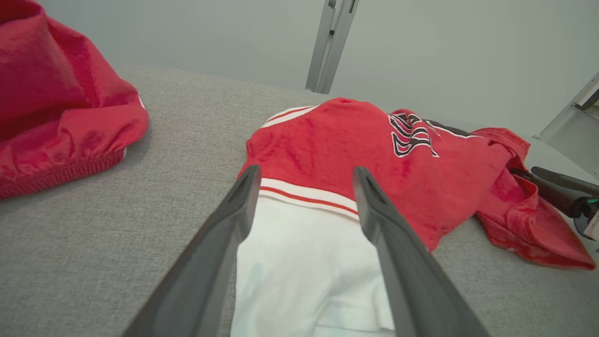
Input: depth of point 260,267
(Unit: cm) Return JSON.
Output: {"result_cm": 15.1}
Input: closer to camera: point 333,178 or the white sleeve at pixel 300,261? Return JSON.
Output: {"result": "white sleeve at pixel 300,261"}
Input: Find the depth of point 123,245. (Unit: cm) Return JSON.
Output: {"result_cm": 14.4}
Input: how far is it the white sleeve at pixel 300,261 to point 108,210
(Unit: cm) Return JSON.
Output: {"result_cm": 14.1}
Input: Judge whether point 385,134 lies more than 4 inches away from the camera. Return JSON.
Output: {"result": true}
